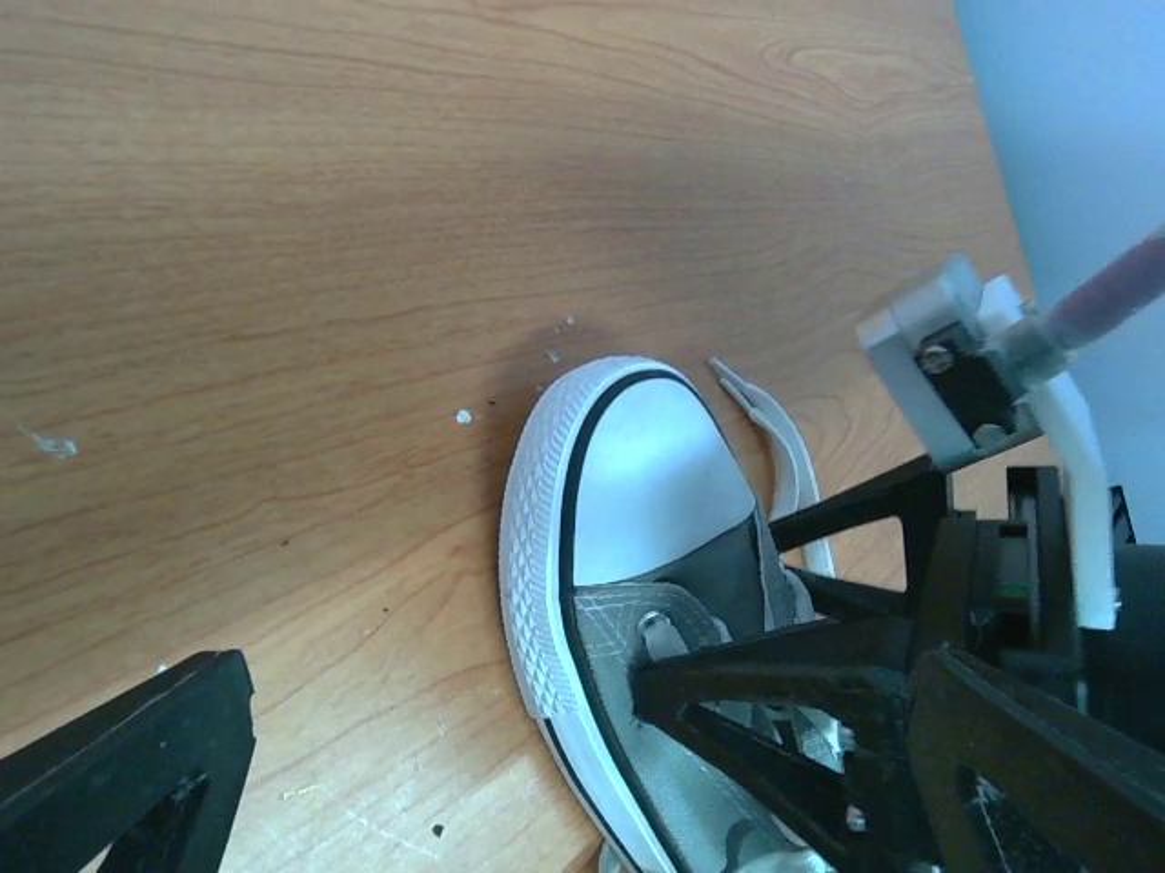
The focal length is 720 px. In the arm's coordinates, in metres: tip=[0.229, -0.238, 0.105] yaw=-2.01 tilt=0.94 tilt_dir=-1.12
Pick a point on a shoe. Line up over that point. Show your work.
Shoe: pixel (641, 555)
Going straight down, the gripper lands at: (313, 663)
Offset right in the image: about 0.071 m
Offset up in the image: about 0.027 m
Image right, in the arm's axes = (cos(yaw), sin(yaw)) = (cos(-2.01), sin(-2.01)) = (-0.425, -0.905)
Image up, in the arm's axes = (-sin(yaw), cos(yaw)) = (0.905, -0.425)
Move = offset right * image right + offset up * image up = 0.071 * (-0.425, -0.905) + 0.027 * (0.905, -0.425) = (-0.006, -0.076) m
Goal = tip + move = (0.229, -0.238) + (-0.006, -0.076) = (0.223, -0.314) m
Length of the move = sqrt((-0.006)^2 + (-0.076)^2) = 0.076 m
Already lined up (within 0.02 m)? 0.076 >= 0.02, so no
